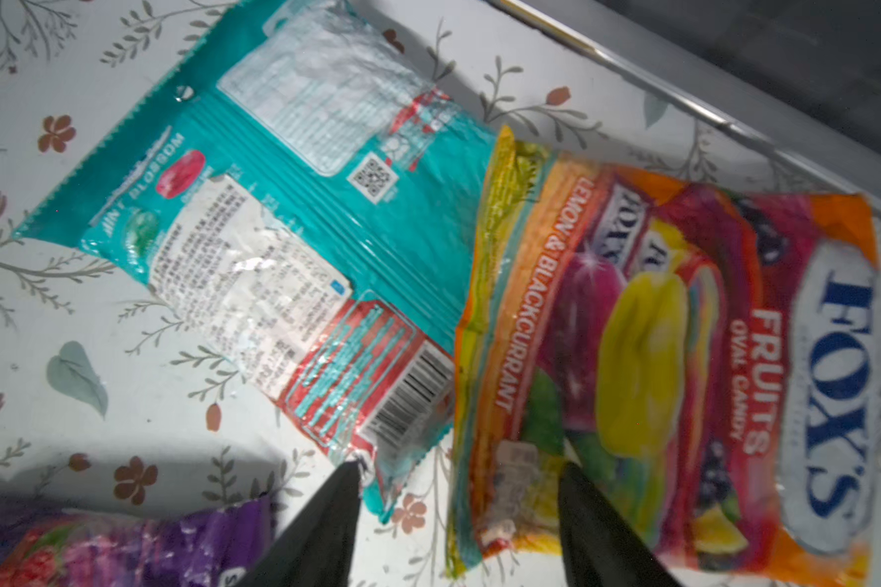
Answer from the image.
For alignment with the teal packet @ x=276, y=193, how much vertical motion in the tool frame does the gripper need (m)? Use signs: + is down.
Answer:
-0.065
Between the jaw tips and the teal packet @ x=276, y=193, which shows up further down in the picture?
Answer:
the jaw tips
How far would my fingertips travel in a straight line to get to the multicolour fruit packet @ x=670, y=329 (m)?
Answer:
0.077
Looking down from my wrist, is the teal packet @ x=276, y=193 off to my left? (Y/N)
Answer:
Y
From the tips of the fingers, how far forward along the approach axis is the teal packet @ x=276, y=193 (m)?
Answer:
0.049
